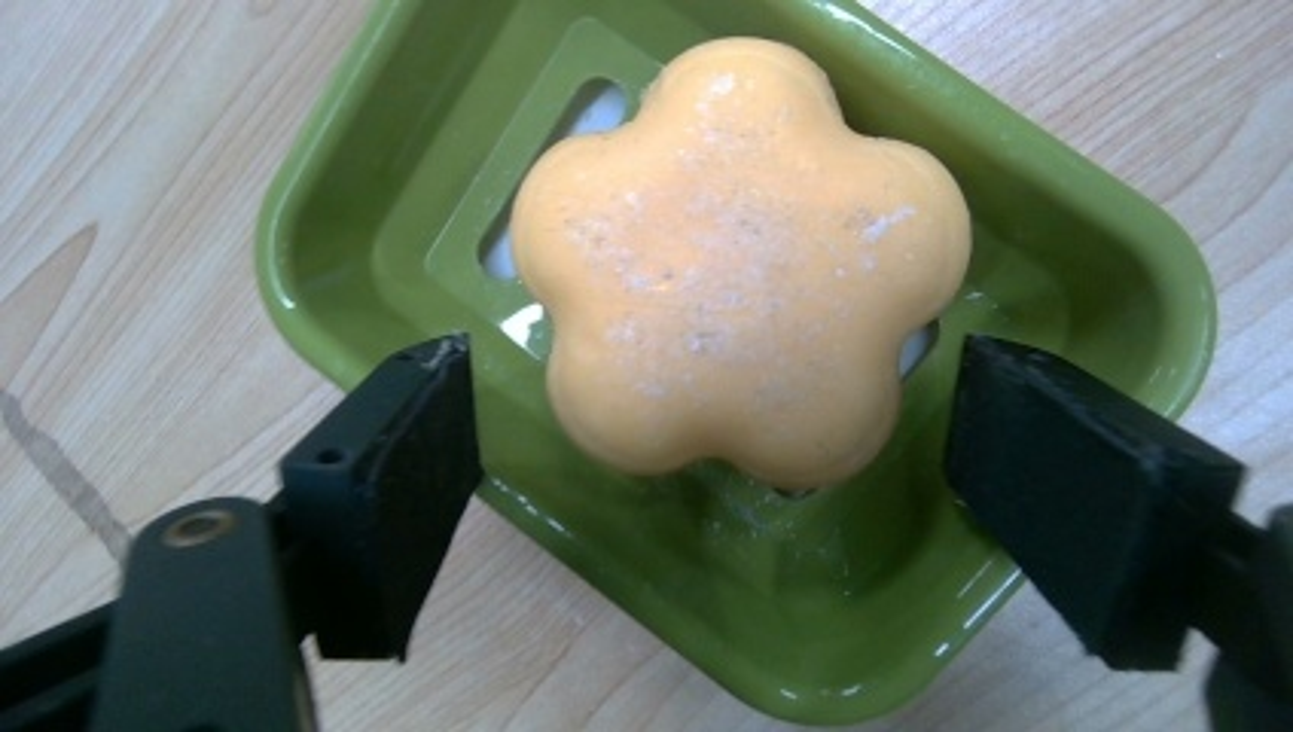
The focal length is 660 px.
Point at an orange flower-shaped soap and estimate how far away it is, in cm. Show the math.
Position in the image: (742, 236)
Edge pixels: (630, 470), (819, 67)
Apparent span = √((819 − 630)² + (470 − 67)²) = 445 px
Real span ≈ 5.3 cm
Depth = focal length × real span / apparent span = 660 × 5.3 / 445 = 7.9 cm
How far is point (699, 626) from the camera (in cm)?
10.3
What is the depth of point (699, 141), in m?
0.075
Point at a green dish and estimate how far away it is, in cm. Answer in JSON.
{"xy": [818, 596], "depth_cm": 12.2}
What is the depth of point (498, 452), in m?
0.102
